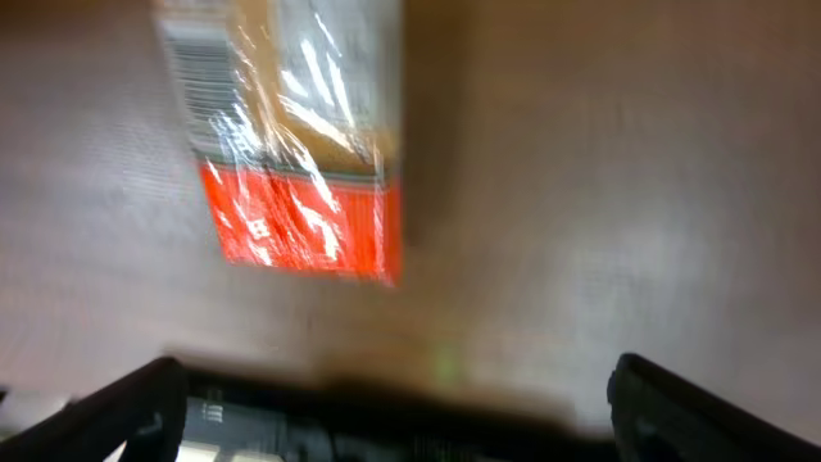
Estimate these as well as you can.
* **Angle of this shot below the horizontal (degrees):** 56
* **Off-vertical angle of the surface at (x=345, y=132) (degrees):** 87
